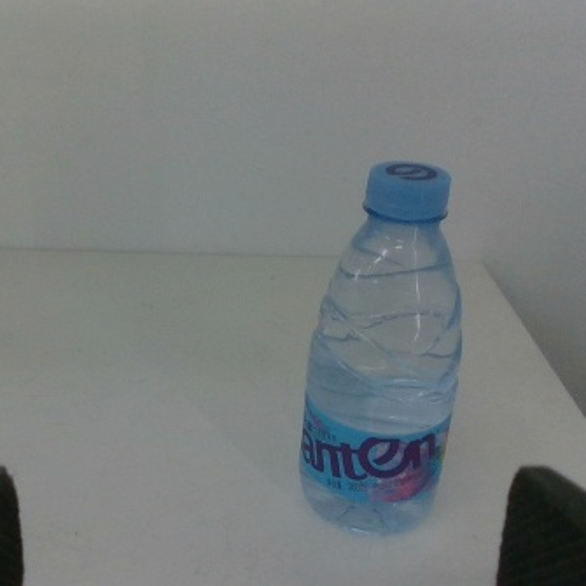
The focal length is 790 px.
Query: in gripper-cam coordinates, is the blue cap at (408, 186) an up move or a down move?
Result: up
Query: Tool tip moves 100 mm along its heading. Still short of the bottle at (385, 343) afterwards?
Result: yes
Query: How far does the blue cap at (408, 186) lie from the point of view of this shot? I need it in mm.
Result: 301 mm
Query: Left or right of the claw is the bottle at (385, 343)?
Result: right
